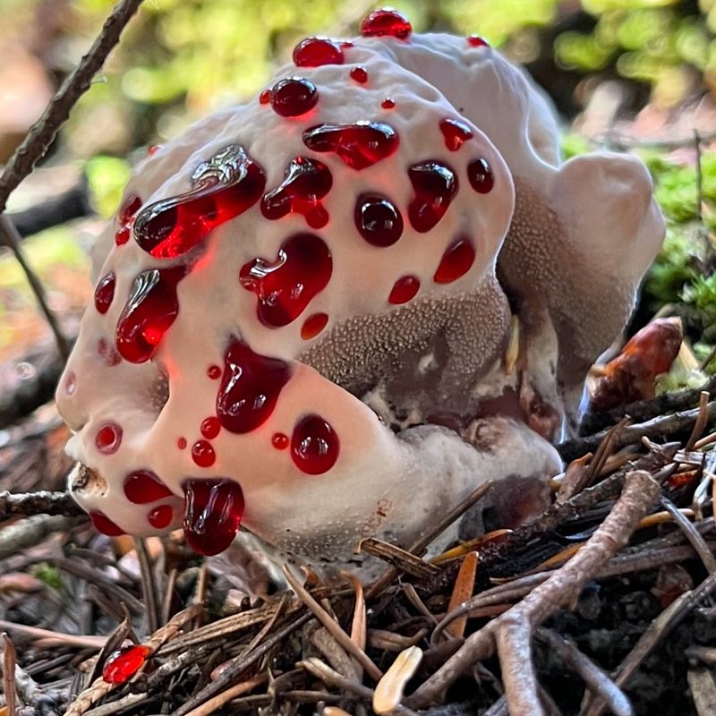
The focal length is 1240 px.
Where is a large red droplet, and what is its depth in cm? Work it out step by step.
Location: (200, 204)
Edges: (142, 248), (257, 164)
Apparent size = √((257 − 142)² + (248 − 164)²) = 142 px
Actual size ≈ 1.2 cm
Distance = focal length × actual size ÷ apparent size = 1240 × 1.2 ÷ 142 = 10.5 cm
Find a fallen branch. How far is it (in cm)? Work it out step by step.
Location: (546, 599)
Edges: (424, 706), (657, 484)
Apparent size = √((657 − 424)² + (706 − 484)²) = 322 px
Actual size ≈ 2.4 cm
Distance = focal length × actual size ÷ apparent size = 1240 × 2.4 ÷ 322 = 9.2 cm
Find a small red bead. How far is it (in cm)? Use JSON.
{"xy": [314, 446], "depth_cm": 10.2}
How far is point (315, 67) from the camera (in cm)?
11.0
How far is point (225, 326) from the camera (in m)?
0.102
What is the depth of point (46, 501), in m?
0.128
